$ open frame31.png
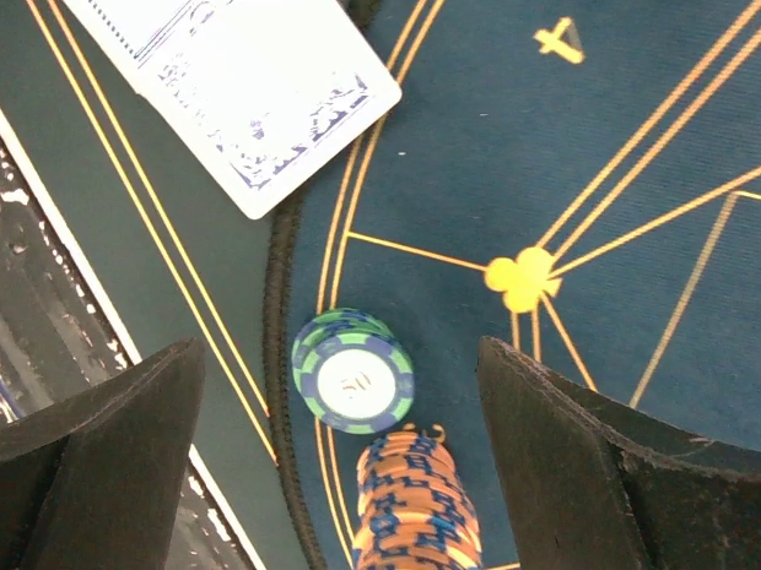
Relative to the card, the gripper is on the right.
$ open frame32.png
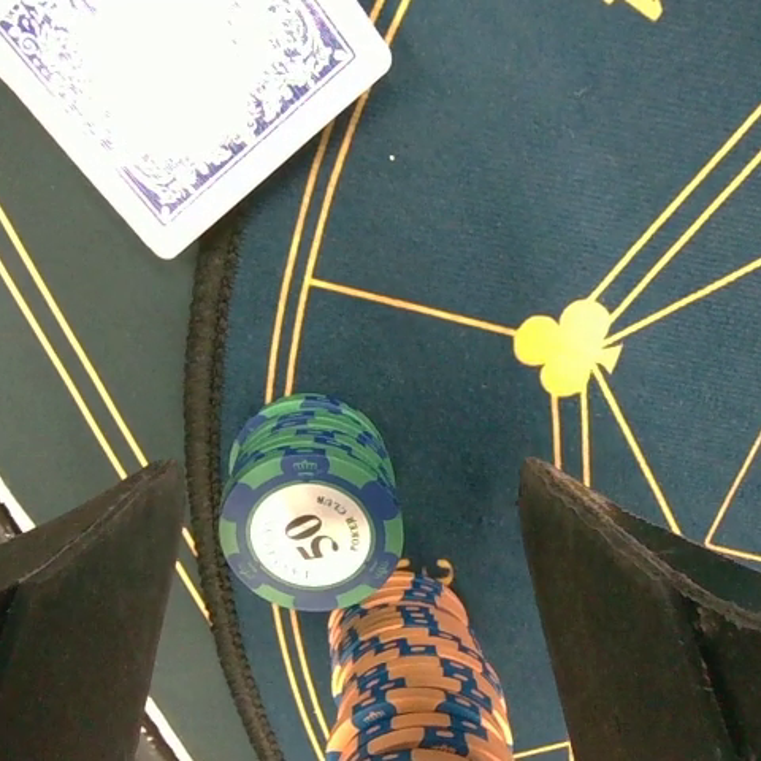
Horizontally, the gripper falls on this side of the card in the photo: right
